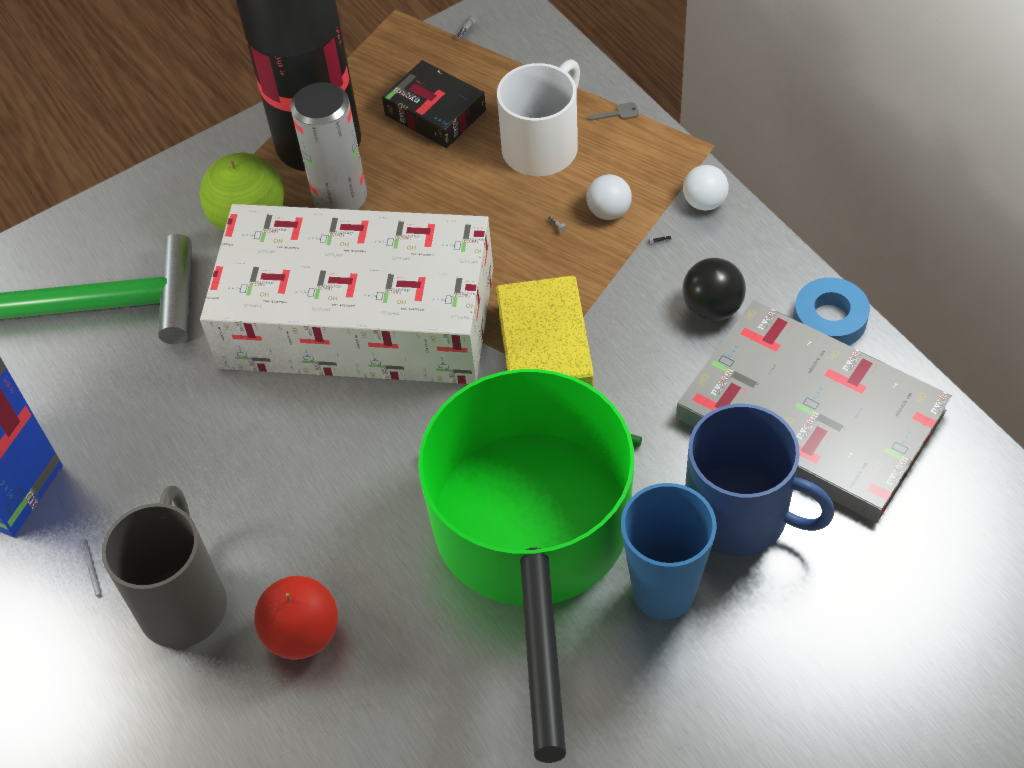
Operator: camera to the cup at (667, 538) distance pls
1: 3.9 feet
2: 18.9 feet
3: 1.8 feet
4: 8.6 feet
Robot: 1
Operator: How far is the mug at (750, 466) from where the picture was taken?
1: 4.2 feet
2: 2.9 feet
Robot: 1
Operator: Give me the range from the camera to the book.
1: 11.9 feet
2: 7.1 feet
3: 4.2 feet
Robot: 3
